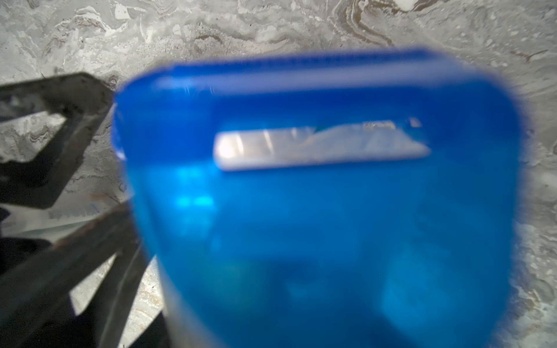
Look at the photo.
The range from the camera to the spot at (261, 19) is 21.3 centimeters.
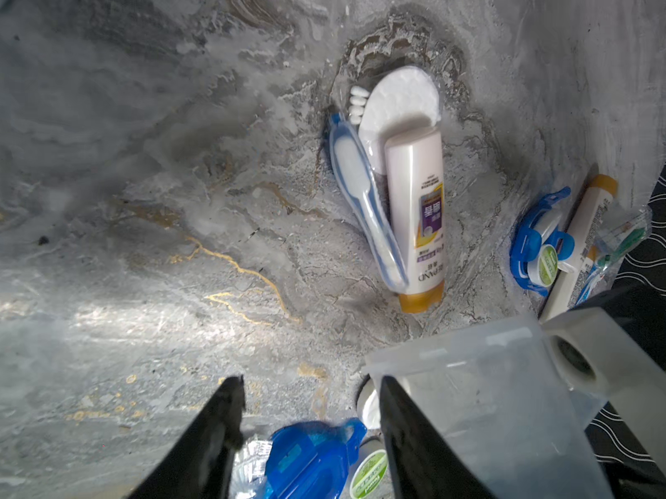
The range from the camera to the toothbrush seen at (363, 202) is 16.7 centimeters.
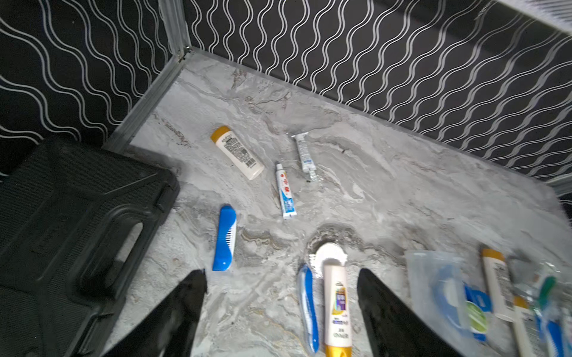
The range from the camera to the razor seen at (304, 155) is 43.0 centimeters.
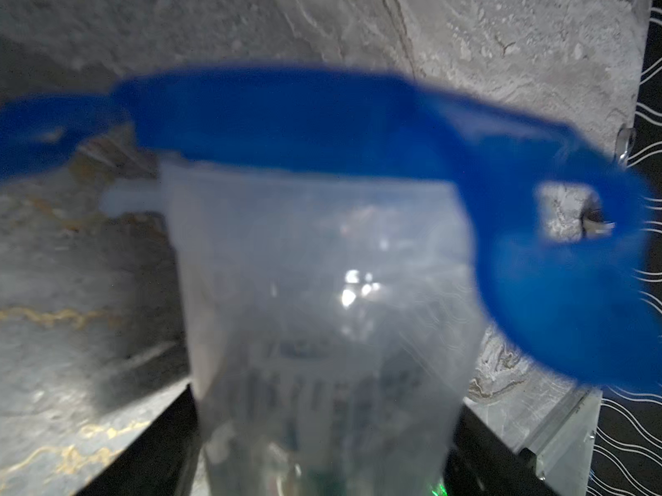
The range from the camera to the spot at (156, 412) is 10.3 centimeters.
